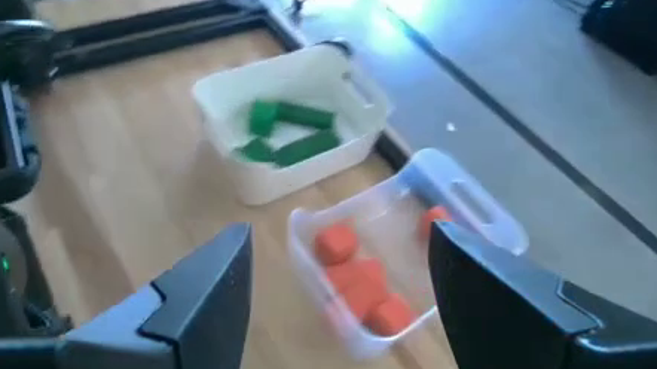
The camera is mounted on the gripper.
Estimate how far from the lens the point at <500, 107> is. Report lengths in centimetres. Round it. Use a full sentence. The point at <500, 107> lies at roughly 208 cm from the camera.
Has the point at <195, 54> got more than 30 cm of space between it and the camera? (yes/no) yes
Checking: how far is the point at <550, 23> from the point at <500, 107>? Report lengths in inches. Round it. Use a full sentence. Taking depth into account, the point at <550, 23> and the point at <500, 107> are 36 in apart.
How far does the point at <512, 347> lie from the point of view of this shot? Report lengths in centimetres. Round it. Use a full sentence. The depth of the point at <512, 347> is 8 cm.
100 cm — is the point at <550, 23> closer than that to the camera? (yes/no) no
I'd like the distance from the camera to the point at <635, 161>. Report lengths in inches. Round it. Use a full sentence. From where the picture was taken, the point at <635, 161> is about 79 in away.
